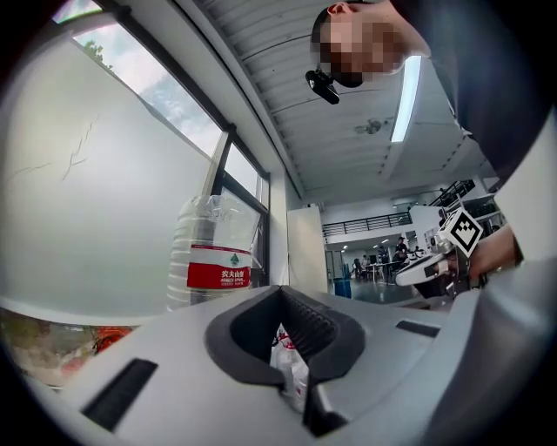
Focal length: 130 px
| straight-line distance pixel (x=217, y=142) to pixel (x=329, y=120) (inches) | 56.1 |
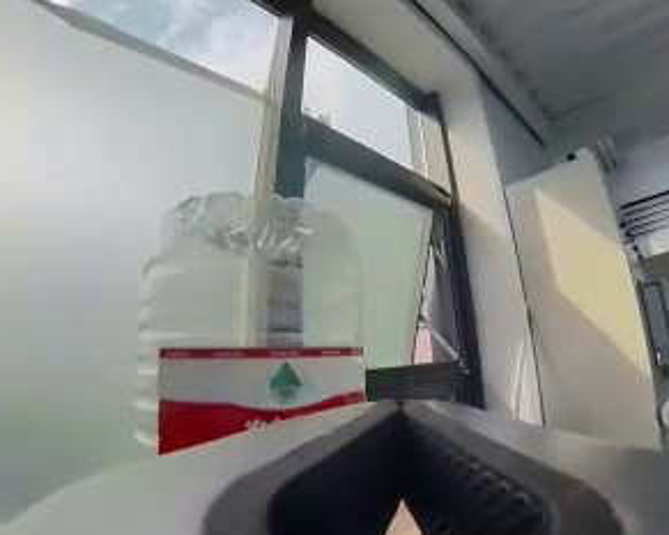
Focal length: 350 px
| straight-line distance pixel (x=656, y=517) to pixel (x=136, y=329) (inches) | 33.7 |
